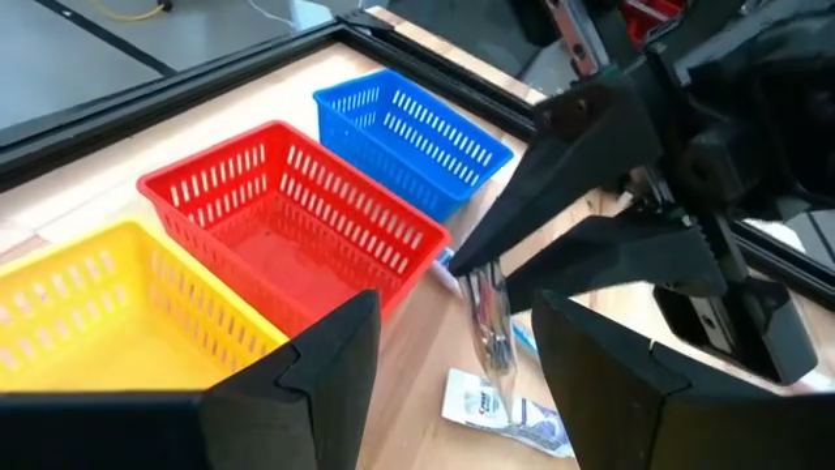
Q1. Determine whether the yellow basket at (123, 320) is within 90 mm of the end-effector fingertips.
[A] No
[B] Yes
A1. A

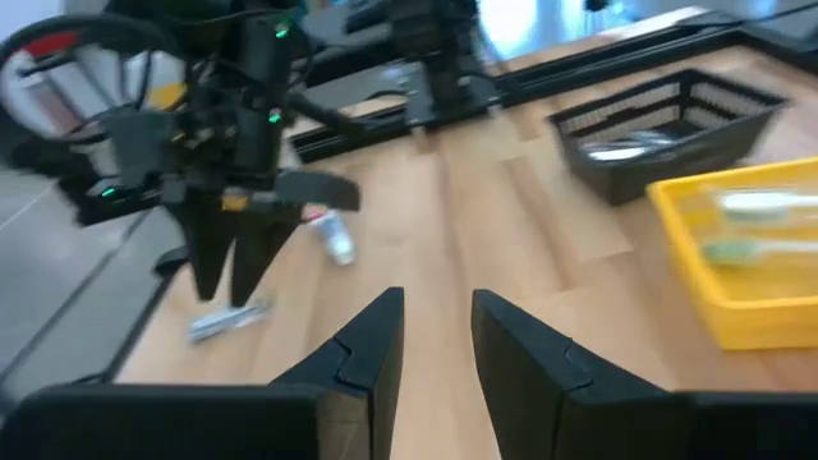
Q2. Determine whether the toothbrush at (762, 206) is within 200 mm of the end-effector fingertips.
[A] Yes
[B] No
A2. B

